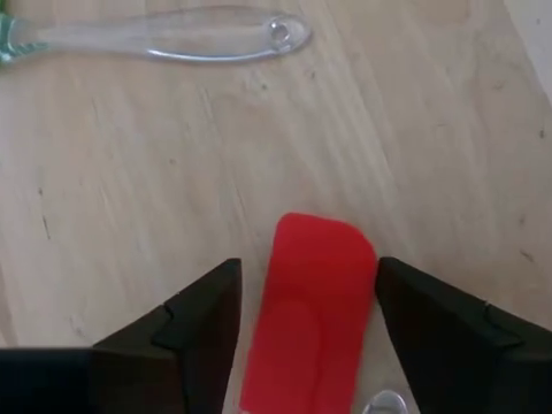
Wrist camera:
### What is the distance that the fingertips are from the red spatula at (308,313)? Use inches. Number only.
0.5

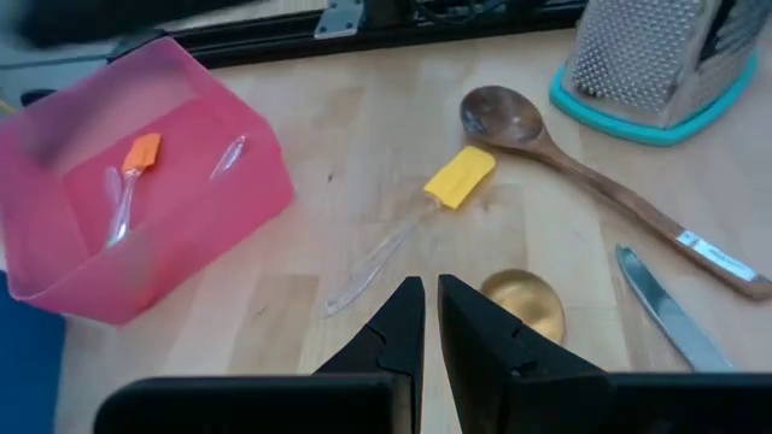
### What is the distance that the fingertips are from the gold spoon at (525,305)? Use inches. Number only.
4.6

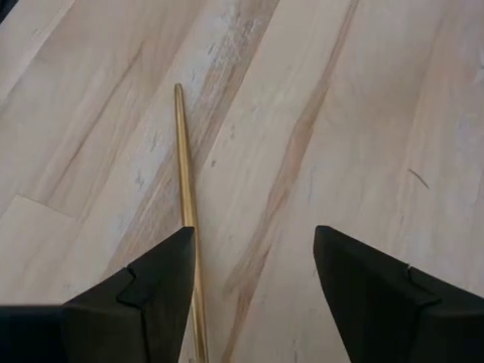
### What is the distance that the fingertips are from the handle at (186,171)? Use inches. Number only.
2.9

